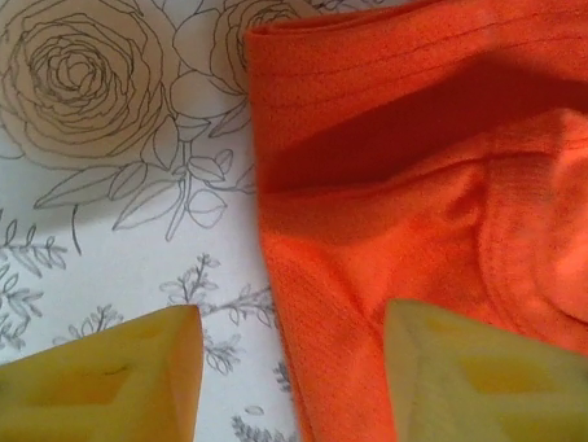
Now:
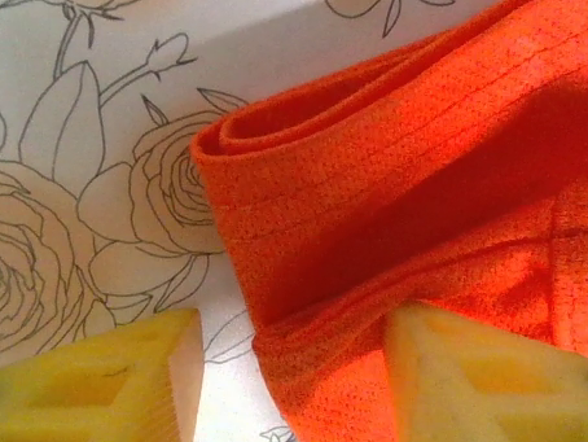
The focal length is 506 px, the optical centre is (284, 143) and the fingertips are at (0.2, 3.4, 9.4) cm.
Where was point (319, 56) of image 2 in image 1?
out of view
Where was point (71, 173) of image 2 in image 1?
[177, 7]
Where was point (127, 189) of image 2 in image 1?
[213, 31]
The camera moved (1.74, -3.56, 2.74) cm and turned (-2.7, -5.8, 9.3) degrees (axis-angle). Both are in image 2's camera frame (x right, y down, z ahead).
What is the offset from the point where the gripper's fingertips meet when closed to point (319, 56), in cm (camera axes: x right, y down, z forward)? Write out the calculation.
In image 1: out of view, so can't triangulate
Estimated depth ~ 8.6 cm
Right of the camera = (x - centre x) * depth / focal length = (319 - 284) * 8.6 / 506 = 0.6 cm
Down from the camera = (y - centre y) * depth / focal length = (56 - 143) * 8.6 / 506 = -1.5 cm
Offset = (right, down, depth) - fingertips = (0.6, -1.5, 8.6) - (0.2, 3.4, 9.4) = (0.4, -4.9, -0.8) cm
Between the fingers? no
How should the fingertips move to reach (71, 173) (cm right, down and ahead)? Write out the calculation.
In image 1: (177, 7)
Lens distortion: small
With the camera's turn undone = (177, 7) rotated by (2.7, 5.8, -9.3) degrees = (206, -1)
Parallax in y = -1 - 173 = -174 px
Pixels from centre = -1 - 143 = -144 px
Depth = (focal length * move down - pixels from centre * move ahead) / parallax = (506 * (-3.56) - (-144) * 2.74) / (-174) = (-1801.36 - (-394.56)) / (-174) = -1406.8 / (-174) = 8.1 cm
Right of the camera = (x - centre x) * depth / focal length = (71 - 284) * 8.1 / 506 = -3.4 cm
Down from the camera = (y - centre y) * depth / focal length = (173 - 143) * 8.1 / 506 = 0.5 cm
Offset = (right, down, depth) - fingertips = (-3.4, 0.5, 8.1) - (0.2, 3.4, 9.4) = (-3.6, -2.9, -1.3) cm
Between the fingers? no
